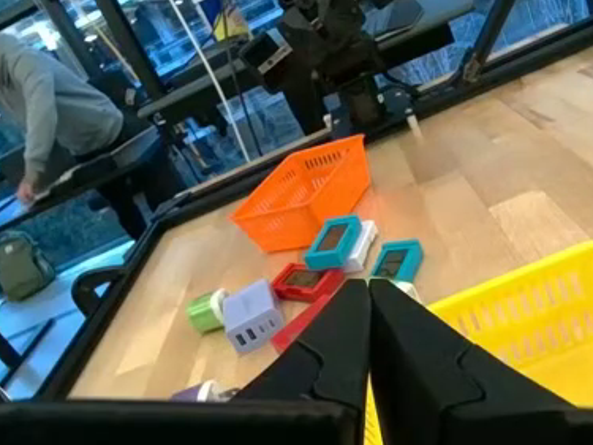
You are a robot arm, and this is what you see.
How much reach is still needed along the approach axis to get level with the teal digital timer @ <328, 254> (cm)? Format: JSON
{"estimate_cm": 30.4}
